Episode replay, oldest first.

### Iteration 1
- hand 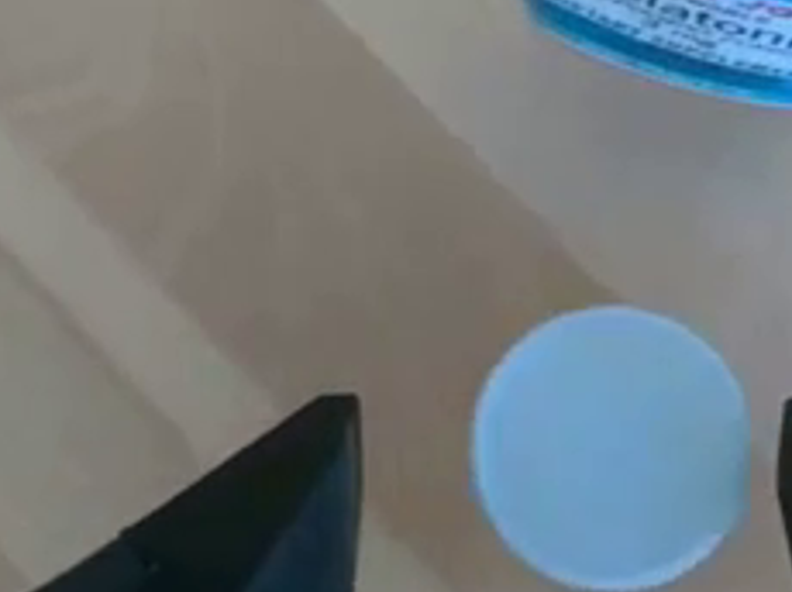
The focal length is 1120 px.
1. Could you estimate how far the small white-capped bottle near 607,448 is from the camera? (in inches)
3.8

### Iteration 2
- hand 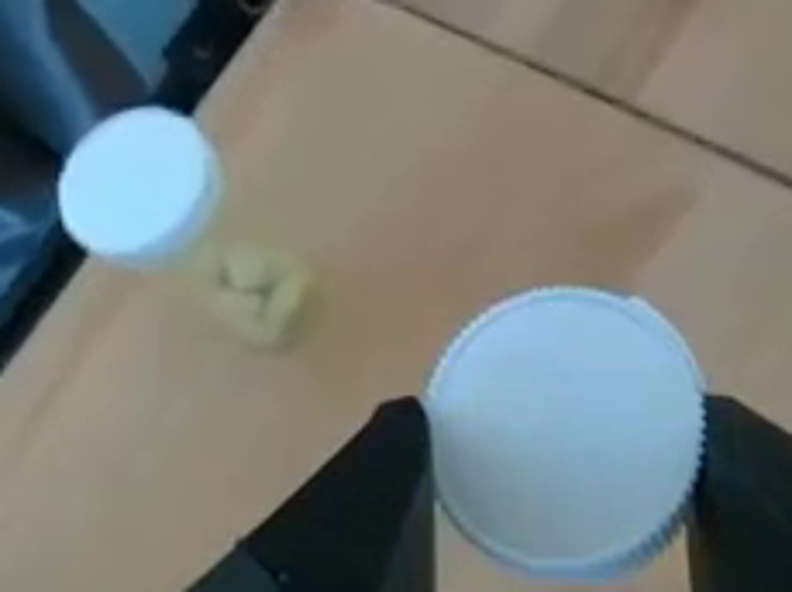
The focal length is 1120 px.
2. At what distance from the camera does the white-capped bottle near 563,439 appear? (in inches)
3.7
